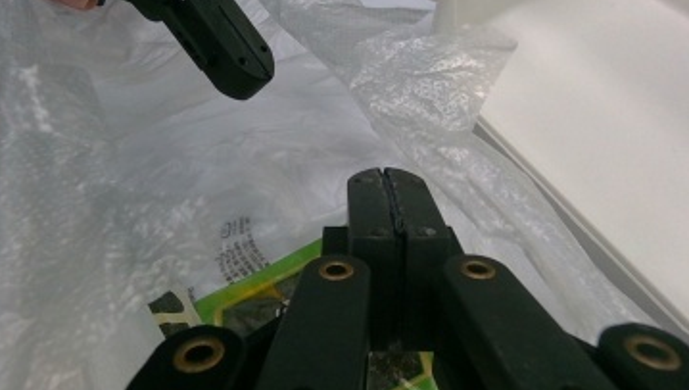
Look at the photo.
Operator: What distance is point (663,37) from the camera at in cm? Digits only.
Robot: 30.5
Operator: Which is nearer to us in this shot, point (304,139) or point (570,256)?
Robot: point (570,256)
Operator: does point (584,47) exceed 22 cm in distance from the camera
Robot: yes
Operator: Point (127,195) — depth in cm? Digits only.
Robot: 30.4
